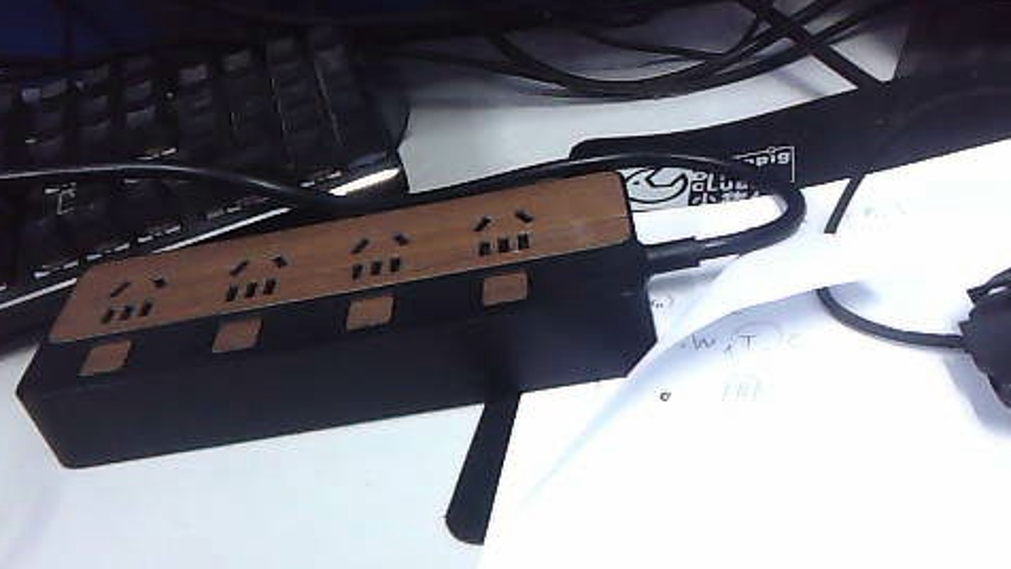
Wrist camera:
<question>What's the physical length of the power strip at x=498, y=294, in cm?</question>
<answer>19.5 centimeters</answer>
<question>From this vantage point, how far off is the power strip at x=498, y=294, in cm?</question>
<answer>29.0 centimeters</answer>
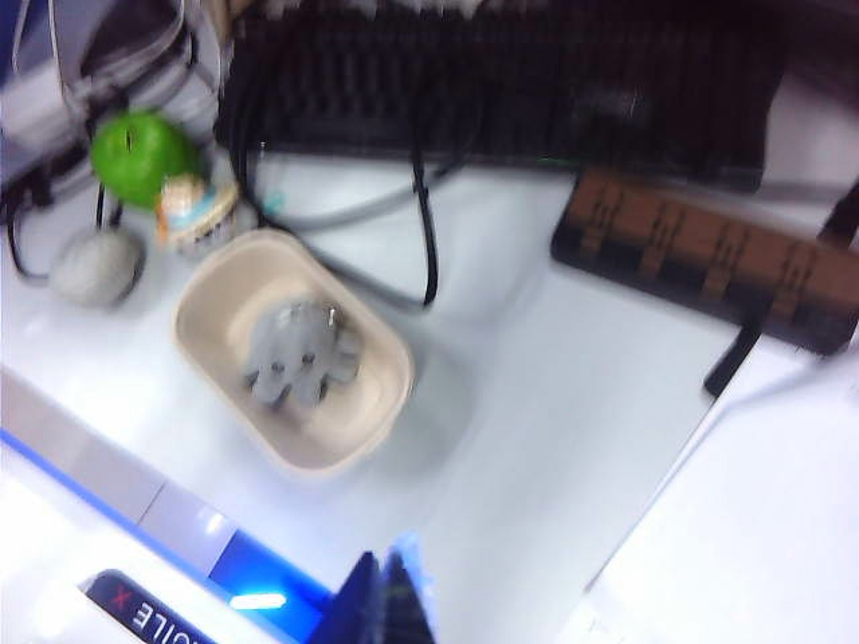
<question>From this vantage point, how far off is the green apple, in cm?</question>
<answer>47.0 centimeters</answer>
